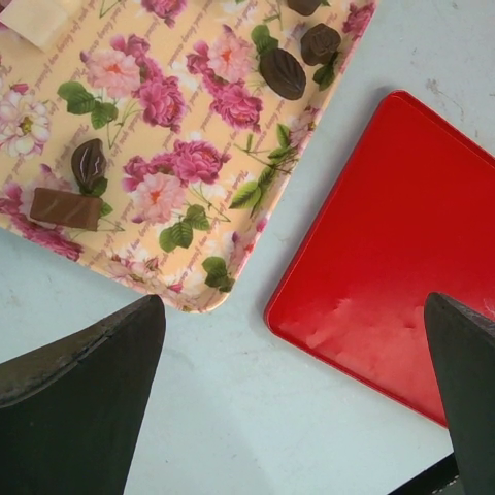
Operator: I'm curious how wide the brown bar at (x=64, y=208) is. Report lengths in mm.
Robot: 20 millimeters.
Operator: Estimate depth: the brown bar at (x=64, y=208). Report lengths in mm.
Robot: 263 millimeters.
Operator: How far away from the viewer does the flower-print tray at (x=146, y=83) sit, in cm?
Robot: 29 centimeters.
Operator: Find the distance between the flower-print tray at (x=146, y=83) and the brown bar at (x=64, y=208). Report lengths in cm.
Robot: 10 centimeters.
